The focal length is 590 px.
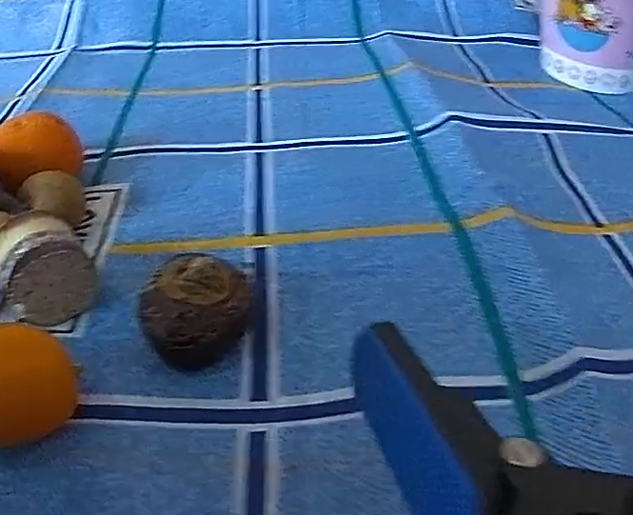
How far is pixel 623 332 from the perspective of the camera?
189 mm

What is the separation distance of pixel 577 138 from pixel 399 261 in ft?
0.512

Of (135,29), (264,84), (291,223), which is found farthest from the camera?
(135,29)

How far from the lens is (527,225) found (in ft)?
0.763

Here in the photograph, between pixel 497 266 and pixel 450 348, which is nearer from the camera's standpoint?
pixel 450 348

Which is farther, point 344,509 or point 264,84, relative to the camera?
point 264,84

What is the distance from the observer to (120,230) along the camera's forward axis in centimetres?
22.9

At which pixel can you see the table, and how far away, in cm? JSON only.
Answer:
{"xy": [426, 122], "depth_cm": 29.6}

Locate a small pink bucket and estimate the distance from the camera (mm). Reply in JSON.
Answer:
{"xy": [599, 31], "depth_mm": 338}

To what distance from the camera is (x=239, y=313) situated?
0.177 meters

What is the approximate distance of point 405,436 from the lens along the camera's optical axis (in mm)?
97

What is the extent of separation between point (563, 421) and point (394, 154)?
157 millimetres

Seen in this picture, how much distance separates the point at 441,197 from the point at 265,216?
7.6 centimetres

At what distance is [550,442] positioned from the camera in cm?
15.4

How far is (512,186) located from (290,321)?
126mm

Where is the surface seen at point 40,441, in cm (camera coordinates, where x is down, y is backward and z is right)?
(5.5, -14.7, -7.4)

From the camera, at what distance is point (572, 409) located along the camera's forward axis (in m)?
0.161

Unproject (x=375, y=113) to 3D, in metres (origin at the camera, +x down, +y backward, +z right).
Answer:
(-0.076, -0.313, 0.034)

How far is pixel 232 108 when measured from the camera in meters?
0.324
